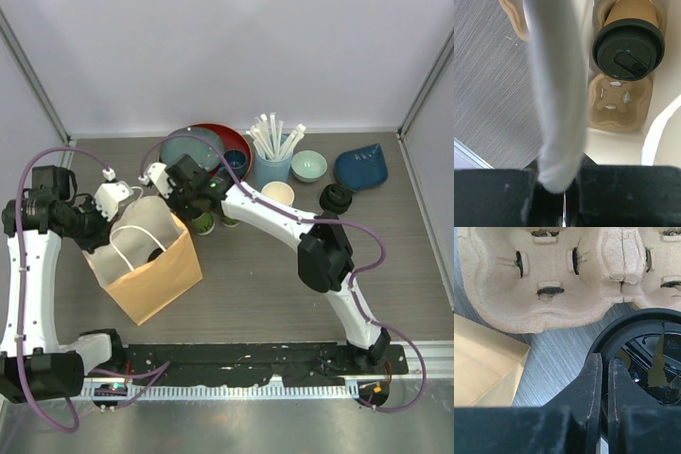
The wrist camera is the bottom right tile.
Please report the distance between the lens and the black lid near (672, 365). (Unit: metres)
I'd estimate 0.148 m.
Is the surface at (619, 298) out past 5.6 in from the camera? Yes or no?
Yes.
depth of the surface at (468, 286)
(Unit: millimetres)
Roughly 189 mm from the viewpoint.
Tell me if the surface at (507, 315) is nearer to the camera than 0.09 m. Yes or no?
No.
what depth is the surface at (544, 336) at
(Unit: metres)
Maybe 0.262 m.
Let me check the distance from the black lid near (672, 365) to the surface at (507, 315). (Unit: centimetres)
About 11.6 cm, straight-line.
